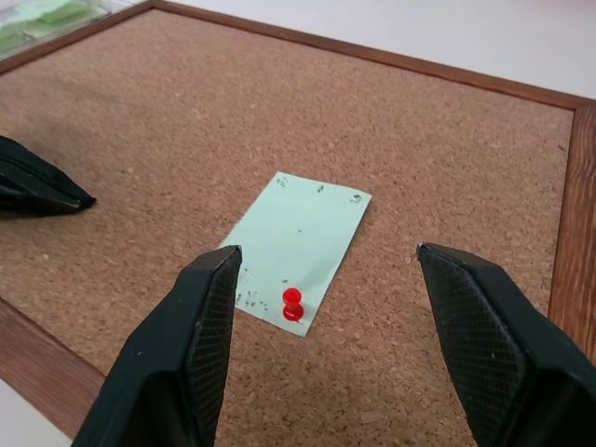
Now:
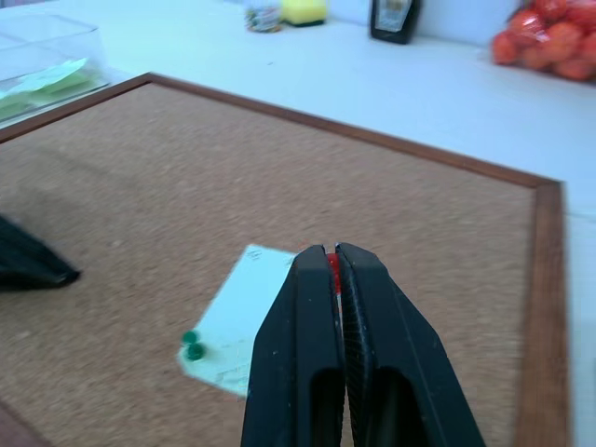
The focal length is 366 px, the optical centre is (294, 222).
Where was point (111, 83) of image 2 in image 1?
[112, 11]
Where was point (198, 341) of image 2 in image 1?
hidden
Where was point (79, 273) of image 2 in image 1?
[94, 199]
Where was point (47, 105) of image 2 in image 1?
[48, 35]
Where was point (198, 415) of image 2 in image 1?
hidden
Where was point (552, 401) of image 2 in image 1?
[584, 319]
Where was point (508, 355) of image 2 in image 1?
[539, 275]
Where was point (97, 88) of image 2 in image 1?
[98, 17]
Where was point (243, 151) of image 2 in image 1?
[256, 77]
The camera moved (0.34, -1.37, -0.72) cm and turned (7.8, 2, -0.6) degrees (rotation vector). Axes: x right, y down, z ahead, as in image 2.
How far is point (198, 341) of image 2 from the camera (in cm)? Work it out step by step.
In image 1: hidden, so can't triangulate
Depth ≈ 14.9 cm
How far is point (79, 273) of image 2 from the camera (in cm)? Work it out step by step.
In image 1: (94, 199)
Lens distortion: small
With the camera's turn undone = (94, 199) rotated by (-7.8, -2, 0.6) degrees = (77, 247)
Disparity in y = 247 − 273 = -26 px
Pixels from centre = 247 − 222 = 25 px
Depth = (focal length × move down − pixels from centre × move ahead) ÷ disparity = (366 × (-1.37) − 25 × (-0.72)) ÷ (-26) = (-501.42 − (-18)) ÷ (-26) = -483.42 ÷ (-26) = 18.6 cm
